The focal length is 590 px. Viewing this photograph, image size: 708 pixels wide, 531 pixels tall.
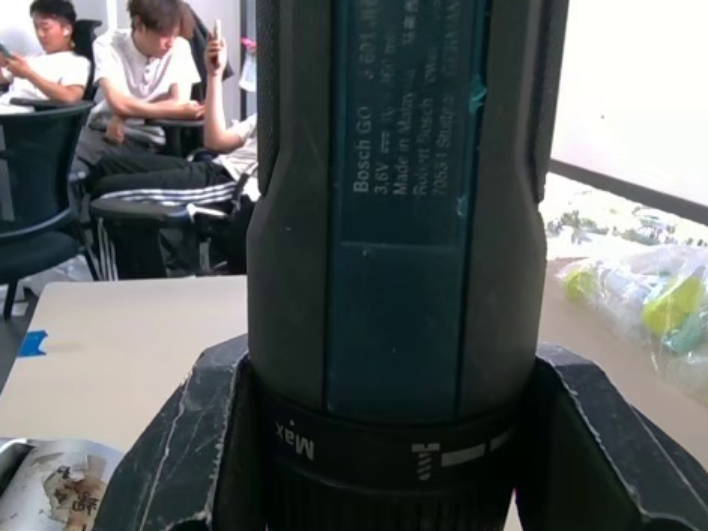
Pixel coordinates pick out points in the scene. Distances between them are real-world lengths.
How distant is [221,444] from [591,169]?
3.903ft

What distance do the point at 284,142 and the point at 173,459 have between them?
1.42 inches

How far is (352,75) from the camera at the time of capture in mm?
61

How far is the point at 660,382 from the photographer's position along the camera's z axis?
50.1 centimetres

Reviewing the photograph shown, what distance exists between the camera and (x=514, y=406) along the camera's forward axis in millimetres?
74

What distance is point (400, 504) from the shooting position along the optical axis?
71mm

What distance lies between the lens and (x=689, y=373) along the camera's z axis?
511 millimetres

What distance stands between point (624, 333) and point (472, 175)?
57.6 cm

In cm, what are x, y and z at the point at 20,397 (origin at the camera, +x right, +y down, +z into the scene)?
(-24.4, 9.7, 42.2)

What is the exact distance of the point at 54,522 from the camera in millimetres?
201

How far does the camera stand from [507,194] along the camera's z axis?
64 mm

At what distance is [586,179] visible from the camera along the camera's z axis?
1120 millimetres

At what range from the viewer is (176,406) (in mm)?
69

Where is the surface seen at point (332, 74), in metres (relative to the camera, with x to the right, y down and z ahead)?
(-0.002, -0.020, 0.061)

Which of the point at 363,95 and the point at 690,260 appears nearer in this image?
the point at 363,95

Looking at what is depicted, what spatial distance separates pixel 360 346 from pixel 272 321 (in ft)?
0.037

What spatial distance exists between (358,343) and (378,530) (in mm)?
25

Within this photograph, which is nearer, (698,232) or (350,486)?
(350,486)

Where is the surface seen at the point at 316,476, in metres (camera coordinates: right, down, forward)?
(-0.004, 0.026, 0.071)

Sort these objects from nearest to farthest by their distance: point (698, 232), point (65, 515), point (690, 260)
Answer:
point (65, 515) → point (690, 260) → point (698, 232)

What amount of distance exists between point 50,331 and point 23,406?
0.381 feet

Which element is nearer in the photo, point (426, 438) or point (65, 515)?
point (426, 438)

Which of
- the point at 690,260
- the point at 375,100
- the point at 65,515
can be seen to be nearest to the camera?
the point at 375,100
